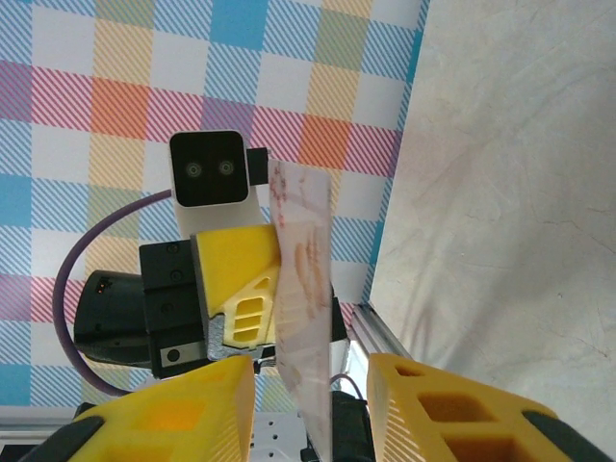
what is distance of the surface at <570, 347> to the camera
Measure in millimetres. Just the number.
290
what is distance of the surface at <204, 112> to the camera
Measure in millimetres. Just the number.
640
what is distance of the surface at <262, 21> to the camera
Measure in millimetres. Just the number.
623
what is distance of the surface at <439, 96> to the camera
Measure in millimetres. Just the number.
529
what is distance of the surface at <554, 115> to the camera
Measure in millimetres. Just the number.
330
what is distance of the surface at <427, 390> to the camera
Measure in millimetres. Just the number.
71
